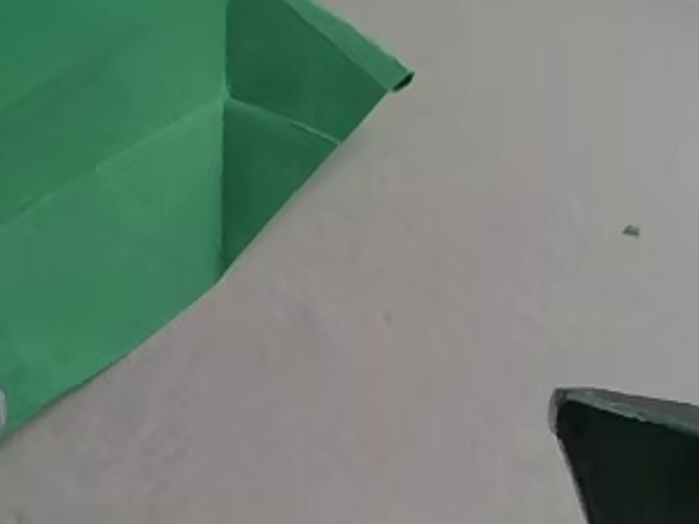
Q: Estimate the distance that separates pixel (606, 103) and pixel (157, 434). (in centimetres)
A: About 12.5 centimetres
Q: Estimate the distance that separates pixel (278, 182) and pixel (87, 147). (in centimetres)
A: About 4.6 centimetres
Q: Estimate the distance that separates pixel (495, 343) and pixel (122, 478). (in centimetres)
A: About 7.5 centimetres
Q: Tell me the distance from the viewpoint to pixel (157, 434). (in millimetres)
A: About 168 millimetres
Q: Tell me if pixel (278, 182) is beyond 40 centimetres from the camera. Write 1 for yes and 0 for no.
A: 0
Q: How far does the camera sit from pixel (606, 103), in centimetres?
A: About 21.7 centimetres
